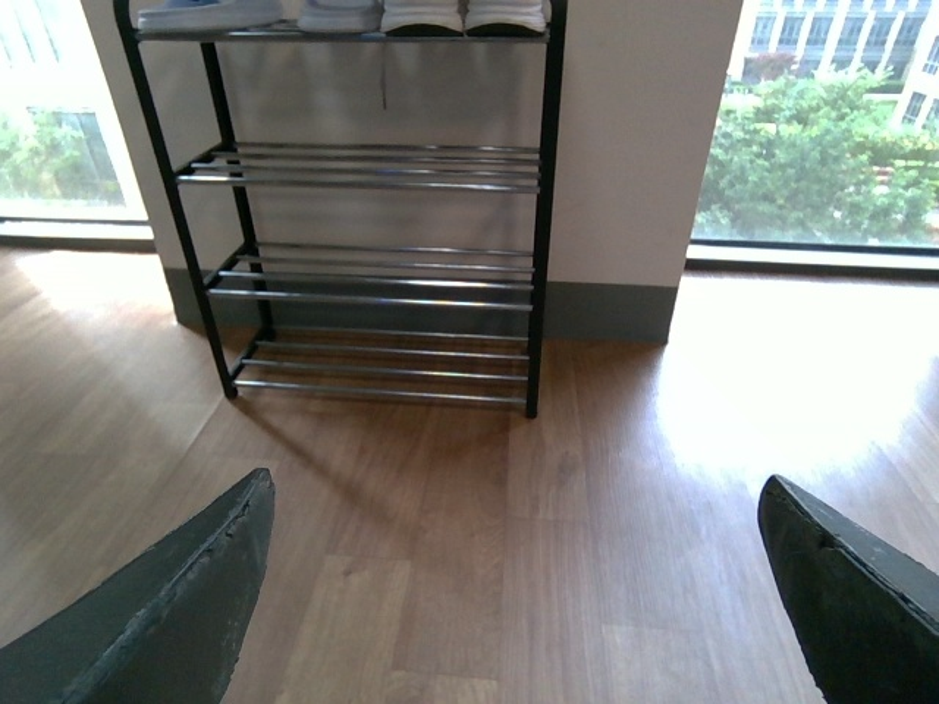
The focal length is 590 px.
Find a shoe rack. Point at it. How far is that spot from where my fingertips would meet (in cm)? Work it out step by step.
Where the fingertips would meet: at (515, 490), depth ≈ 10.0 cm
Shoe rack: at (413, 360), depth ≈ 105.8 cm
Forward = object depth - fingertip depth = 105.8 - 10.0 = 95.8 cm
Right of the fingertips ≈ -11.0 cm
Down from the fingertips ≈ -2.1 cm
Distance = sqrt(forward^2 + right^2 + down^2) = sqrt(95.8^2 + (-11.0)^2 + (-2.1)^2) = 96.5 cm
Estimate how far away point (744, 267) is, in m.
1.357
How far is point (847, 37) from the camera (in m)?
1.130
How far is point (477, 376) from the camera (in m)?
0.983
